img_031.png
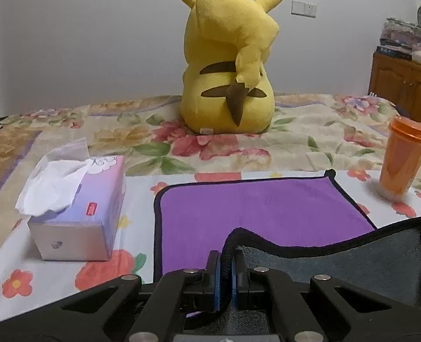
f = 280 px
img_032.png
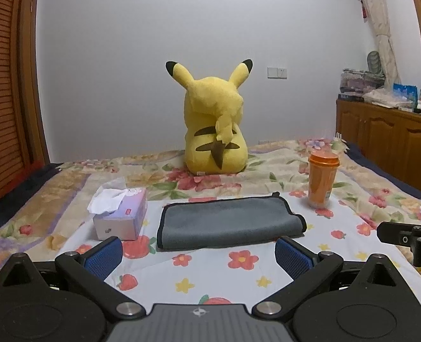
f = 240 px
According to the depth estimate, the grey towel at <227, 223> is 0.490 m from the camera.
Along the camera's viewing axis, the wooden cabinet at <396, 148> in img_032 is 1.214 m out.
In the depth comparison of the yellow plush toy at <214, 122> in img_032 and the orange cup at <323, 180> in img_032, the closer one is the orange cup.
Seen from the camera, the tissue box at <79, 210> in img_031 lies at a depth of 0.269 m.
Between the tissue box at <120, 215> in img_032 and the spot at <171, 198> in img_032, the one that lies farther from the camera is the spot at <171, 198> in img_032.
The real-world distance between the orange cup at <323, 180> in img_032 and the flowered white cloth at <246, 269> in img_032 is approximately 0.302 m.
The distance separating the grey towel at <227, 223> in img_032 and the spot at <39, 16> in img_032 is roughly 2.250 m.
